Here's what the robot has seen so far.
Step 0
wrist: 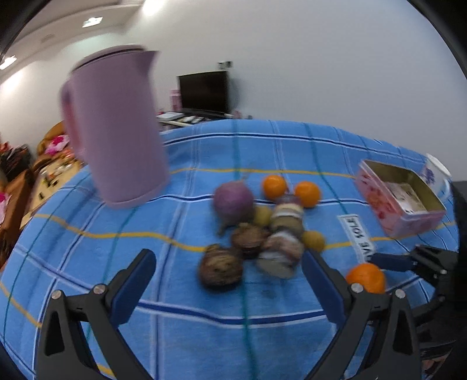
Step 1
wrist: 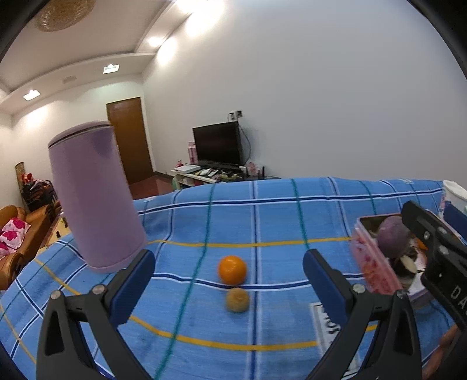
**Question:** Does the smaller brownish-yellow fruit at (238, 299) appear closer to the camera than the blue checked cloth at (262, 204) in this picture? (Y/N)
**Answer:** Y

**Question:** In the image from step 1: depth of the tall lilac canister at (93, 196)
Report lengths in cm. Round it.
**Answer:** 20 centimeters

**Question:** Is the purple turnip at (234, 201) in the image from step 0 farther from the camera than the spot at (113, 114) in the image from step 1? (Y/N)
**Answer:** N

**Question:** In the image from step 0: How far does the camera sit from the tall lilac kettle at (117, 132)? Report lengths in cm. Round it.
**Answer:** 18 centimeters

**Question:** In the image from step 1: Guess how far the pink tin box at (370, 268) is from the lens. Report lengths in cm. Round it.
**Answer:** 15 centimeters

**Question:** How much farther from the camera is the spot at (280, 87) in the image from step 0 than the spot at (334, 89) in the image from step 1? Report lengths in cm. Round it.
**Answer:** 32 centimeters

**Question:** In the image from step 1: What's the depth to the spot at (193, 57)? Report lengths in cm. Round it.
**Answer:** 184 centimeters

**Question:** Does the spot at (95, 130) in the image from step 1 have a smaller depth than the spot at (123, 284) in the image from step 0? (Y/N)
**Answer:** N

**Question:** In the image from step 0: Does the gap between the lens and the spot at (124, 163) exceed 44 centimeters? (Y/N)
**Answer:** N

